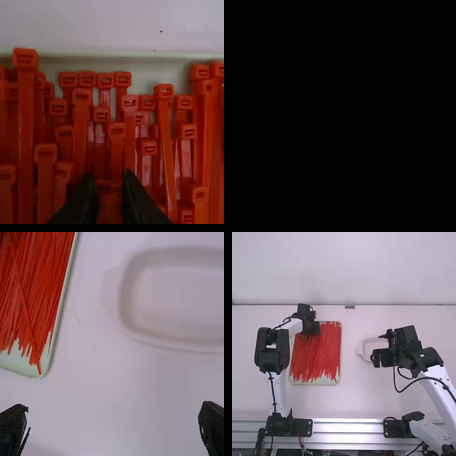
1. What is the range offset of the point at (177, 145) behind the point at (24, 89)? (Unit: centimetres) Just the number.
2.4
2. Quick sanity check: the point at (86, 61) more than 20 cm out from the camera? Write 1 for yes and 0 for no.
0
3. distance camera the point at (105, 11)
(Unit: centimetres) Just the number.
10.3
4. Measure the straight-line distance from the point at (201, 190) to the point at (105, 11). (Unit: centimetres) Just the number.
11.1
5. Let me know the depth of the point at (182, 215). (Unit: centimetres) Just the number.
9.6
